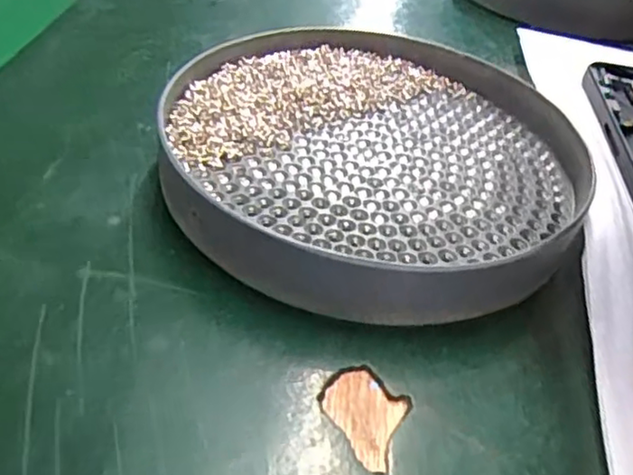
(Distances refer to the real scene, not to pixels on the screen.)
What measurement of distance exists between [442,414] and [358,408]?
0.017 m

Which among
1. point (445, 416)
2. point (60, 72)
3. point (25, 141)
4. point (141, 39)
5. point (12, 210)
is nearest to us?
point (445, 416)

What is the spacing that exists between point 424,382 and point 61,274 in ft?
0.274

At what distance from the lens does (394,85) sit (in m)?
0.209

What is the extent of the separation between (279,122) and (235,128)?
14 millimetres

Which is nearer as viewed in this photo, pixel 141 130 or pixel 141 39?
pixel 141 130

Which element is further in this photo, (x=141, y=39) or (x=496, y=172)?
(x=141, y=39)

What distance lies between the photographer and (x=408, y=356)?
0.139m

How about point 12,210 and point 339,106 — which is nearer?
point 12,210

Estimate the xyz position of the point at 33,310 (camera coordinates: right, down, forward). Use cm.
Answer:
(-6.0, 1.6, 13.5)

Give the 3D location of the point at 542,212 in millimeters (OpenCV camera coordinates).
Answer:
(59, -7, 169)

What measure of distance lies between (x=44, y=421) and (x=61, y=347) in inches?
0.69

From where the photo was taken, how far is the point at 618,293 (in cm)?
15.6

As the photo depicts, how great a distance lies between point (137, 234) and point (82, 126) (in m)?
0.055

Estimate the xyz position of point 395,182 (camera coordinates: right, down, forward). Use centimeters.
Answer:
(2.1, -1.5, 17.2)

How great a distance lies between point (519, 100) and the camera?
0.659ft

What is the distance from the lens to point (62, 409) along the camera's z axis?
0.118m

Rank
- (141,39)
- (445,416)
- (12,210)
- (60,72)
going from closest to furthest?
1. (445,416)
2. (12,210)
3. (60,72)
4. (141,39)

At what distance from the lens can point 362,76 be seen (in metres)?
0.210

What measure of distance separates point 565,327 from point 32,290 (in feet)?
0.393

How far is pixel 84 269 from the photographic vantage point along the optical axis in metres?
0.145

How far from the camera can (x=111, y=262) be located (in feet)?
0.488

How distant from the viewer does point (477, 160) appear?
0.609 feet
